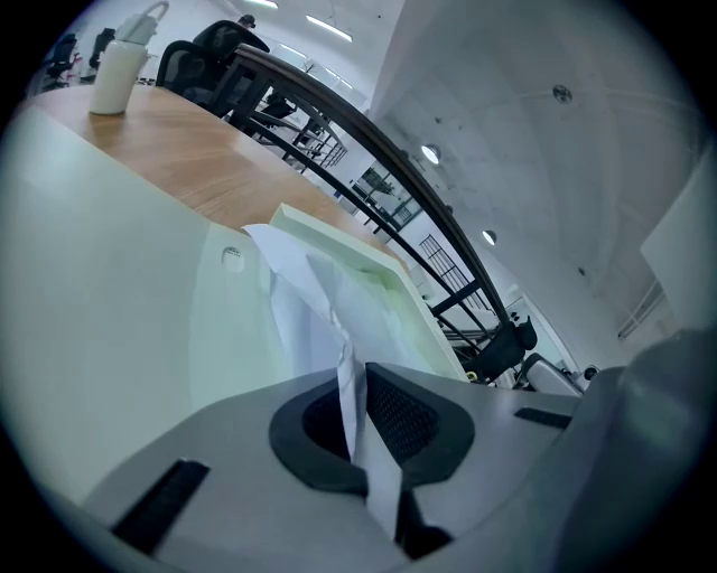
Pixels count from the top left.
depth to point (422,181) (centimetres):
54.4
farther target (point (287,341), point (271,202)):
point (271,202)
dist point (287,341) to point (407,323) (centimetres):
16.9
